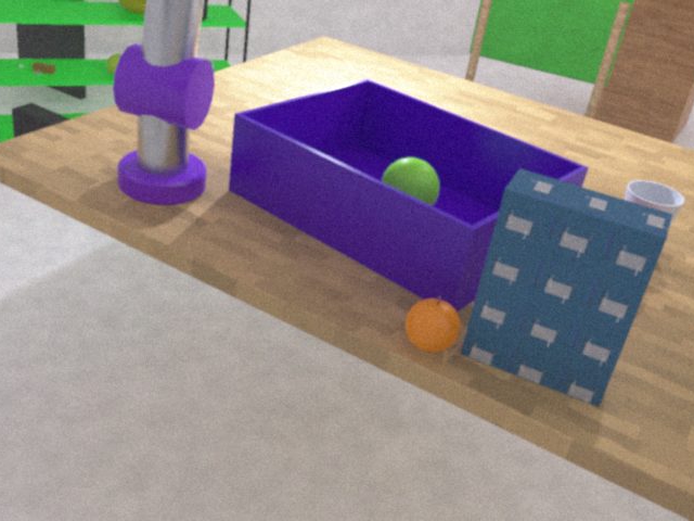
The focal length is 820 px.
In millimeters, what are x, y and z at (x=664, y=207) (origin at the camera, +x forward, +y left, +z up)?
(1148, -439, 73)

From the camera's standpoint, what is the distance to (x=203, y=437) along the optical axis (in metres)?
1.770

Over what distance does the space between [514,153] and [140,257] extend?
142.5cm

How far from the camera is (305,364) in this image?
2040mm

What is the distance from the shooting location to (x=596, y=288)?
0.830 m

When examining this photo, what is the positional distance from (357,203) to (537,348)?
297 millimetres

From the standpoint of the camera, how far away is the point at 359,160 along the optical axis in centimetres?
134.9

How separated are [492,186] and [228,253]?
17.29 inches

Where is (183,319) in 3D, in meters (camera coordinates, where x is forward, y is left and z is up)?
(2.123, 0.428, -0.155)

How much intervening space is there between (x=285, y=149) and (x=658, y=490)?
1.994ft

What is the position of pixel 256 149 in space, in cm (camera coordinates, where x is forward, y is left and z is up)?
(113.0, 12.6, 15.5)

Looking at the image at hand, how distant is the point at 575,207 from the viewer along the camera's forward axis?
2.653ft

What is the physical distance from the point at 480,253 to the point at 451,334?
0.130 meters

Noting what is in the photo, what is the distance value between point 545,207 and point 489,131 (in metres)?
0.431

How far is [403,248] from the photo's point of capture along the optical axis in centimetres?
101.4

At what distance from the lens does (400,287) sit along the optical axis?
3.403 feet

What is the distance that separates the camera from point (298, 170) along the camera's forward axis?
109.0 cm

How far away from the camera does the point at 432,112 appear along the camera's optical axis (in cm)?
127.8
